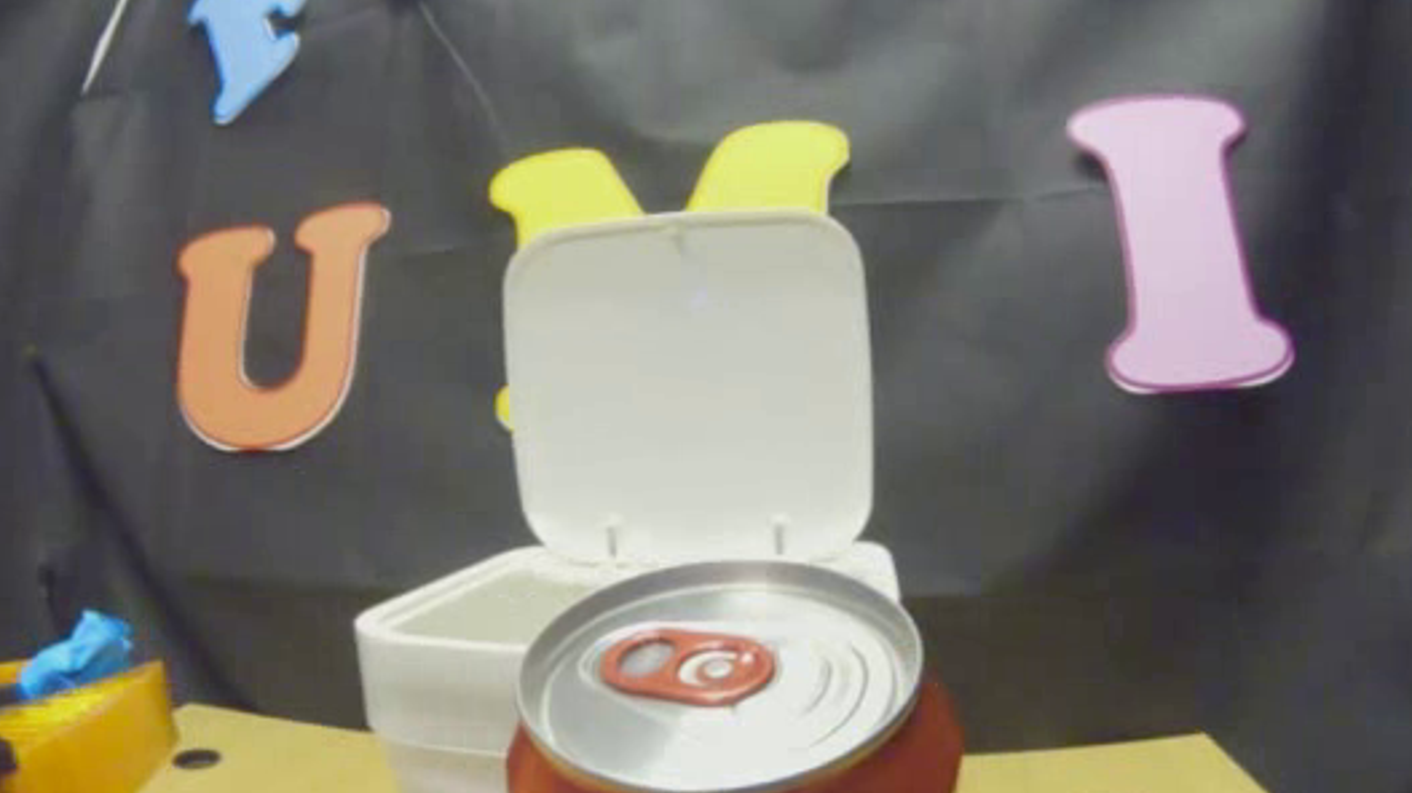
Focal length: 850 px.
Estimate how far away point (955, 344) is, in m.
0.72
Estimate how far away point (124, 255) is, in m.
0.84
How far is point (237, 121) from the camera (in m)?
0.83
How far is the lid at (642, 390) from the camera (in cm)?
45.6
